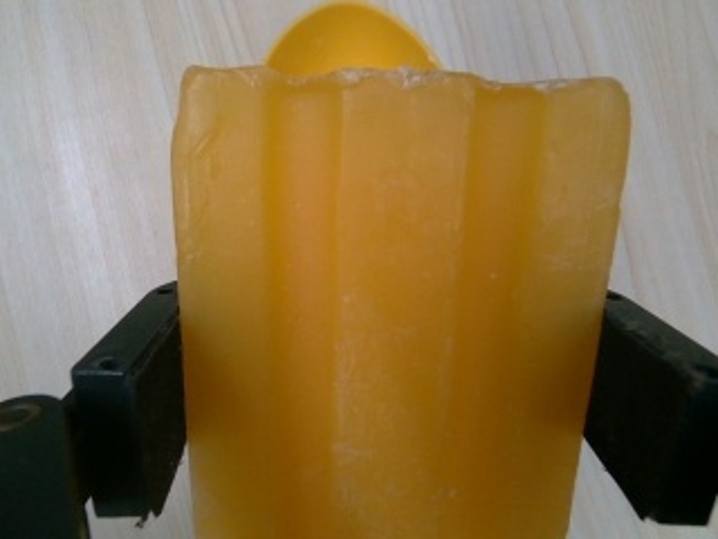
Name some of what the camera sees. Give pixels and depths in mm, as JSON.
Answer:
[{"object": "translucent orange ribbed block", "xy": [400, 304], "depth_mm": 71}]

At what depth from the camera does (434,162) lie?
6.8 cm

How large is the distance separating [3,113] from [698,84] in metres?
0.30

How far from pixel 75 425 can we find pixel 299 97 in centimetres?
5.4

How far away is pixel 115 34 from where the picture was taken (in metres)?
0.20

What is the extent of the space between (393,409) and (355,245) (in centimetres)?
2.6

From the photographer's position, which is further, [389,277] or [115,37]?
[115,37]

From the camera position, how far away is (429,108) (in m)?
0.07

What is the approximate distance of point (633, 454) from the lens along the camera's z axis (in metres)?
0.08

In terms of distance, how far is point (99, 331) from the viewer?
0.20m

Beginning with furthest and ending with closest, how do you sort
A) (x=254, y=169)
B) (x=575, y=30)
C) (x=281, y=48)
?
(x=575, y=30) → (x=281, y=48) → (x=254, y=169)

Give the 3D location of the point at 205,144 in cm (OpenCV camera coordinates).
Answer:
(-2.2, -1.8, 6.8)

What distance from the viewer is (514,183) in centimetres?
7.1

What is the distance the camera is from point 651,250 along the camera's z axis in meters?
0.23

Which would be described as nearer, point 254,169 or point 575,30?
point 254,169

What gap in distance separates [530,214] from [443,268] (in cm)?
1.5

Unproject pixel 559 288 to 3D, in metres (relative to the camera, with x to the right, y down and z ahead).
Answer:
(0.030, 0.003, 0.076)

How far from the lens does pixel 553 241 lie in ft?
0.24
